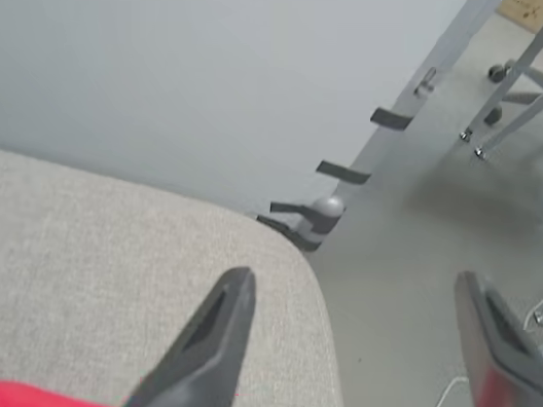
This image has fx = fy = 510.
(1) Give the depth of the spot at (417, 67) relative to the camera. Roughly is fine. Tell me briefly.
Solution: The distance from the camera to the spot at (417, 67) is 0.52 m.
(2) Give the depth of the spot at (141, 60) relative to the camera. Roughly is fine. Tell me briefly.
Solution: The distance from the camera to the spot at (141, 60) is 0.51 m.
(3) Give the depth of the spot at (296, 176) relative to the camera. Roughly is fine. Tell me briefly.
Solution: The distance from the camera to the spot at (296, 176) is 0.63 m.
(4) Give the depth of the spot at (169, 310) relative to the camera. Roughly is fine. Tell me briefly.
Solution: The distance from the camera to the spot at (169, 310) is 0.33 m.
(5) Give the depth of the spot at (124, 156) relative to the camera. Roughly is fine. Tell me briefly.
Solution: The distance from the camera to the spot at (124, 156) is 0.60 m.
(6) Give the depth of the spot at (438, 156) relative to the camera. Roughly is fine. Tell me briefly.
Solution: The distance from the camera to the spot at (438, 156) is 1.56 m.
